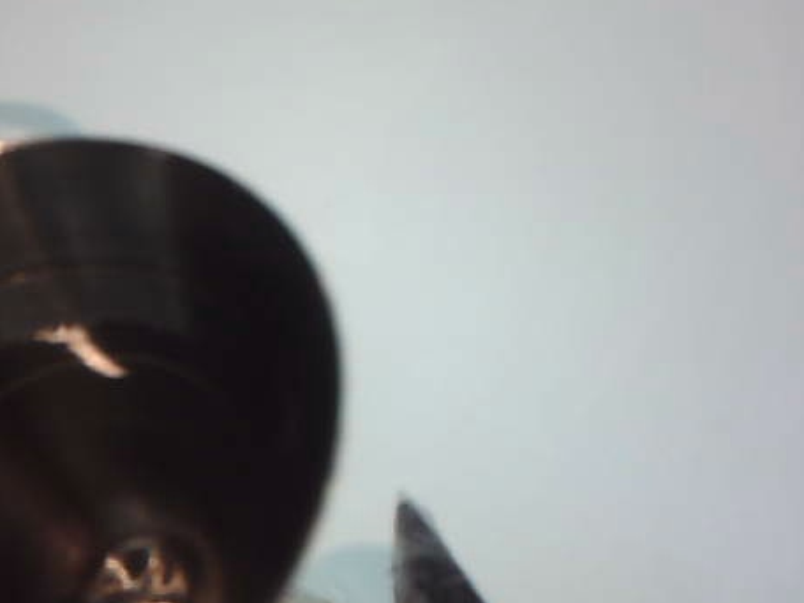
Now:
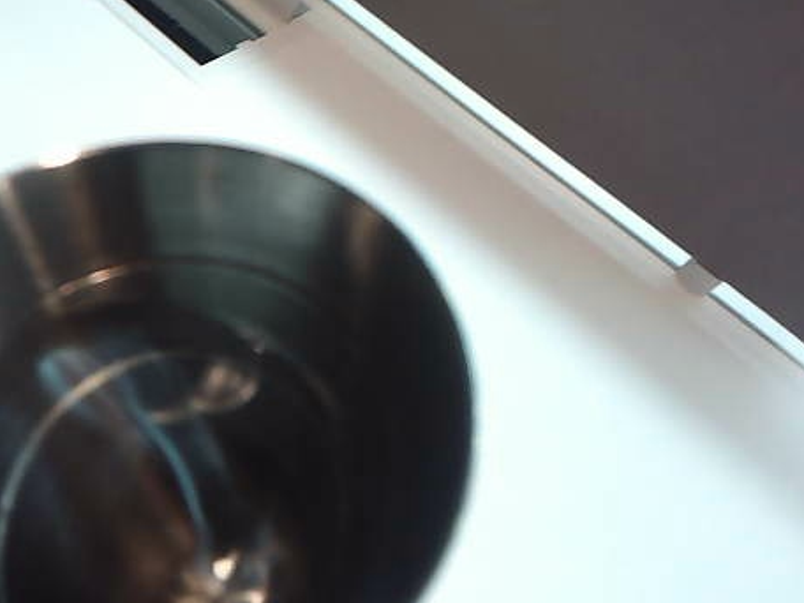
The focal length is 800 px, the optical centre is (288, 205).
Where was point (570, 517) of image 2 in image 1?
out of view
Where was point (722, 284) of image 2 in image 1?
out of view
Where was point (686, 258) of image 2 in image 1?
out of view
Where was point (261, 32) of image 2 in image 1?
out of view
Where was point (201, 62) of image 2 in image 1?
out of view
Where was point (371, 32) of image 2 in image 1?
out of view
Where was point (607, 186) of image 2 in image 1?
out of view
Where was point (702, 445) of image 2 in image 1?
out of view
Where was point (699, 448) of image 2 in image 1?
out of view
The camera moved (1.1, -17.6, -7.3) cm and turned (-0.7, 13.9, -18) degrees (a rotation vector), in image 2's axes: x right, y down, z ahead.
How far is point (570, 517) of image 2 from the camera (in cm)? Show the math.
Same point in image 1: out of view, so can't triangulate
Depth ≈ 38.6 cm
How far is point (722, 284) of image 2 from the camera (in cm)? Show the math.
Same point in image 1: out of view, so can't triangulate
Depth ≈ 51.7 cm
